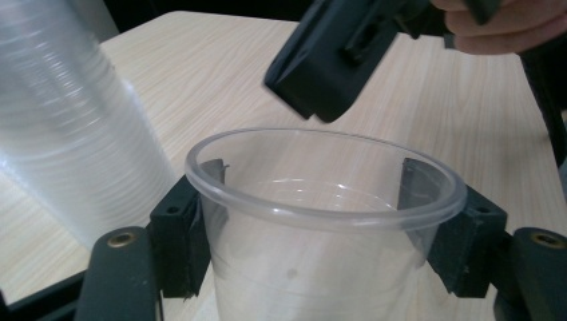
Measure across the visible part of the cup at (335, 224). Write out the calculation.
Real size ≈ 5.4 cm
Edge pixels: (206, 224), (437, 224)
Apparent size = 437 − 206 = 231 px
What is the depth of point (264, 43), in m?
0.427
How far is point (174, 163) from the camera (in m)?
0.251
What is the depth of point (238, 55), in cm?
40.2
